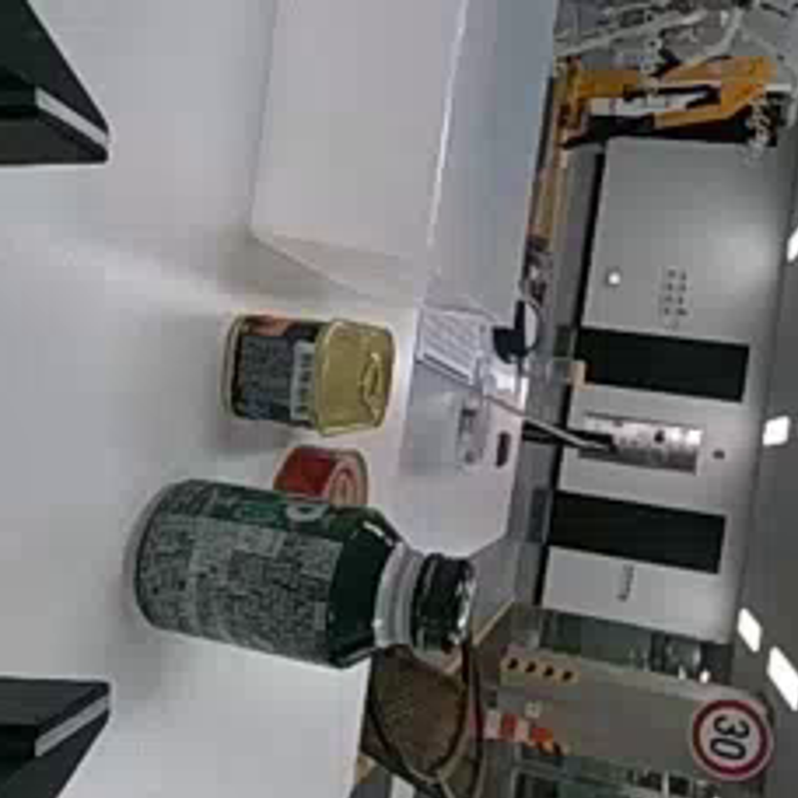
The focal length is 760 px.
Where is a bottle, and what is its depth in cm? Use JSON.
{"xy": [278, 572], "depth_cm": 28.8}
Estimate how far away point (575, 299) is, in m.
8.665
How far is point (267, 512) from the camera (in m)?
0.305
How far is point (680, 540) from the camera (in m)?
8.532
